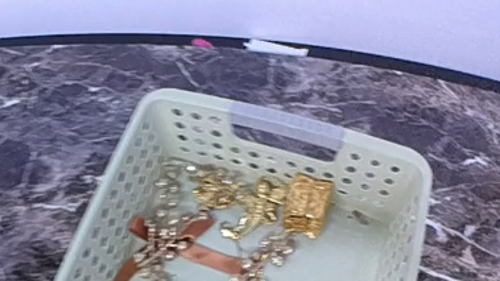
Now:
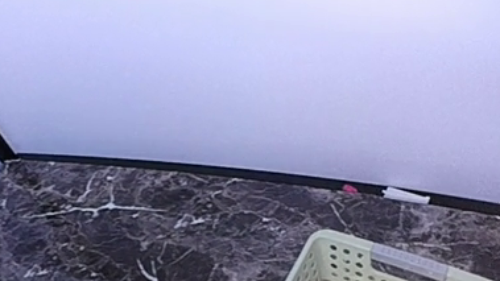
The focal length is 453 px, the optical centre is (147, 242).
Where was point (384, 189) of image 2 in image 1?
[246, 42]
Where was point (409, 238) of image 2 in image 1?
[283, 97]
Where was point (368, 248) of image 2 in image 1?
[227, 109]
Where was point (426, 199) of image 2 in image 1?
[303, 52]
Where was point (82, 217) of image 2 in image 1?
out of view
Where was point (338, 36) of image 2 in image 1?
out of view
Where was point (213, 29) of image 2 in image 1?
out of view
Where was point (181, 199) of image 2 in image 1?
out of view
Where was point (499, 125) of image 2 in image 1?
out of view
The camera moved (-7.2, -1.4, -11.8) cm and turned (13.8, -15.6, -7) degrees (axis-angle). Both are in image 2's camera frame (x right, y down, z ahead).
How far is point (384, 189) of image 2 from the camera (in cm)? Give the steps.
Same point in image 1: (246, 42)
Lens distortion: too large to triangulate
Estimated depth ≈ 55.3 cm
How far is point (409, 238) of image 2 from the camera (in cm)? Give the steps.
Same point in image 1: (283, 97)
Lens distortion: too large to triangulate
Estimated depth ≈ 47.9 cm
